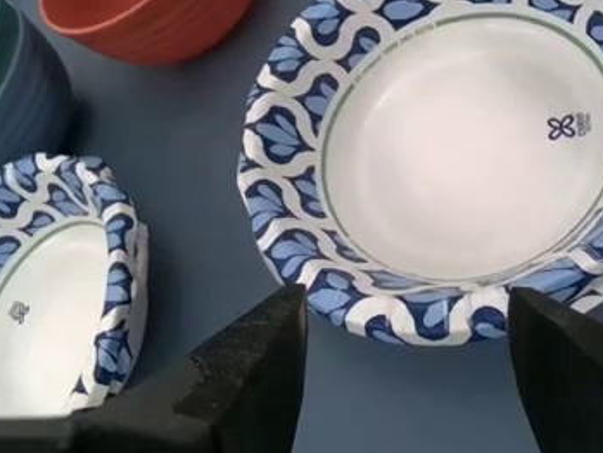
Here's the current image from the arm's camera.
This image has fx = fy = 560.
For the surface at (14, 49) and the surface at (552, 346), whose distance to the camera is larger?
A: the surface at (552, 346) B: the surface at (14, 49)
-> B
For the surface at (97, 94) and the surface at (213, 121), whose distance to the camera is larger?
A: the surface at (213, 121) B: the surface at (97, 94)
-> B
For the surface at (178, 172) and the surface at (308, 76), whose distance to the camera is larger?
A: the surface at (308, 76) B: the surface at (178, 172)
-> B
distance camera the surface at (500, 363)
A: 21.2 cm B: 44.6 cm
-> A
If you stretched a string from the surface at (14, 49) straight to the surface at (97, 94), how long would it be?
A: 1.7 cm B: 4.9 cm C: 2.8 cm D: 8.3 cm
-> D
